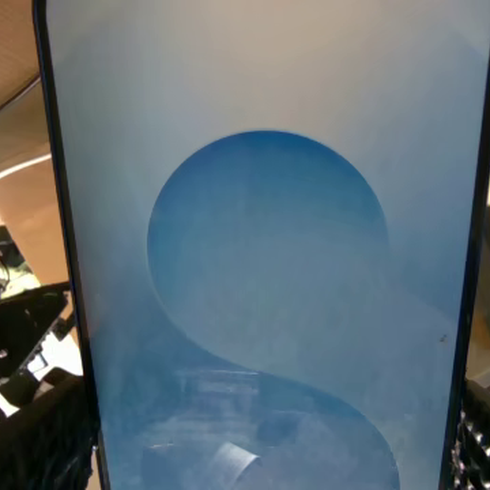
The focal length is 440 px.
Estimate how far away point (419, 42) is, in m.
0.073
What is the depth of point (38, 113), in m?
0.426
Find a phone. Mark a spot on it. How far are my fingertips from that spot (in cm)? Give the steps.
Where the fingertips would meet: at (272, 402), depth: about 9.5 cm
Phone: at (271, 127), depth: about 7.6 cm
Forward = object depth - fingertip depth = 7.6 - 9.5 = -1.9 cm
Right of the fingertips: about 0.0 cm
Down from the fingertips: about -5.4 cm
Total distance = sqrt(forward^2 + right^2 + down^2) = sqrt((-1.9)^2 + 0.0^2 + (-5.4)^2) = 5.7 cm
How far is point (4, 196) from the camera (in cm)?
60.0
